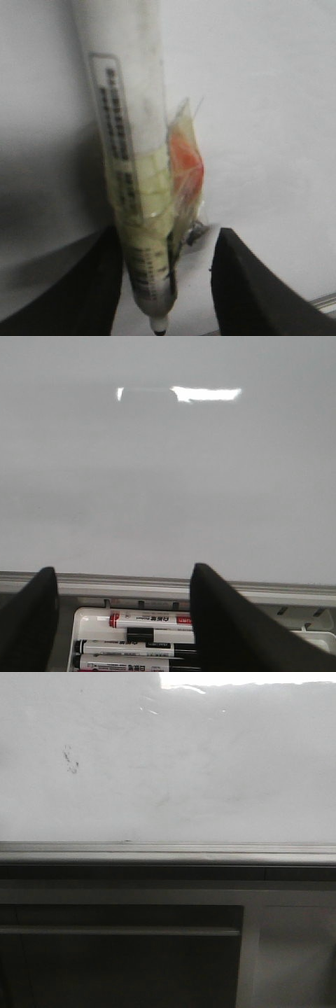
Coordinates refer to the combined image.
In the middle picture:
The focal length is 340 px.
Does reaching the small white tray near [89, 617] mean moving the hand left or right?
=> left
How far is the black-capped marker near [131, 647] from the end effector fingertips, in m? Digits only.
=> 0.307
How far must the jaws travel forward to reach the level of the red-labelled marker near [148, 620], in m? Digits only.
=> 0.230
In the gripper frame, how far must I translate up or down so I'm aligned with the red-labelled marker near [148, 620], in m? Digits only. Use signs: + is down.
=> 0.209
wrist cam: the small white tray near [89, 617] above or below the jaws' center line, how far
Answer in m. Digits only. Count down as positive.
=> 0.211
